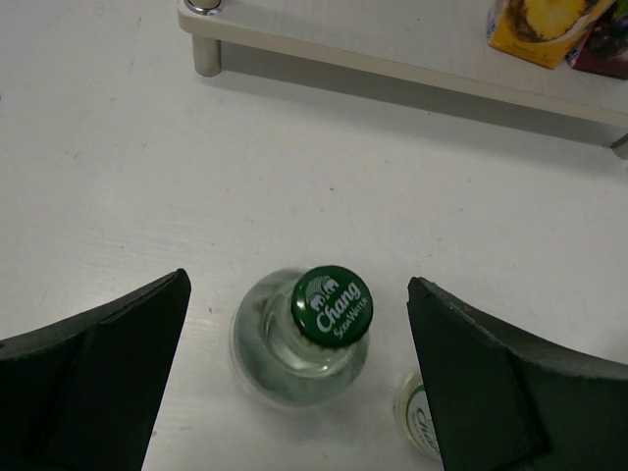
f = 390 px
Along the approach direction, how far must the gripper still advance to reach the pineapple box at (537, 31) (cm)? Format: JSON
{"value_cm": 26.4}
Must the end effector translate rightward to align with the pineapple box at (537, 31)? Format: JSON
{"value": true}
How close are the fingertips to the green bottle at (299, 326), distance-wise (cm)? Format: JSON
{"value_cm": 3.4}
